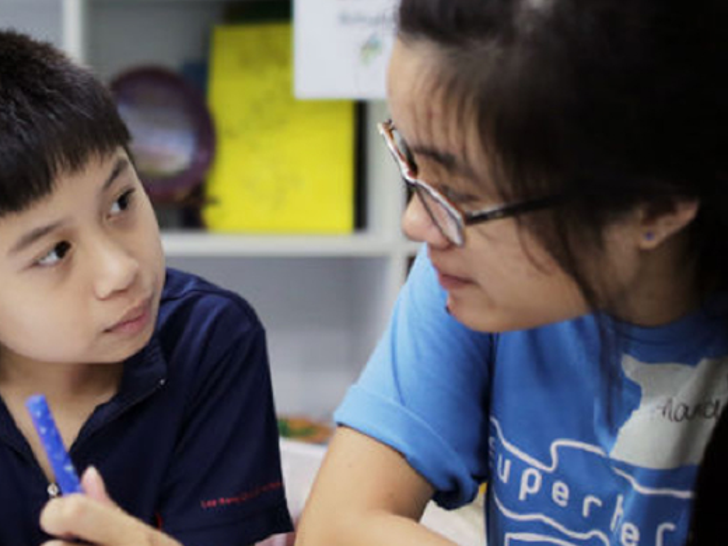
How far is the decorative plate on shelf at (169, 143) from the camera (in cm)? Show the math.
Opposite edges: (141, 65), (186, 198)
Physical span ≈ 25.6 cm
Span in pixels = √((186 - 141)² + (198 - 65)²) = 140 px
Focal length ≈ 970 px
Distance = focal length · physical span / span in pixels = 970 · 25.6 / 140 = 177.4 cm
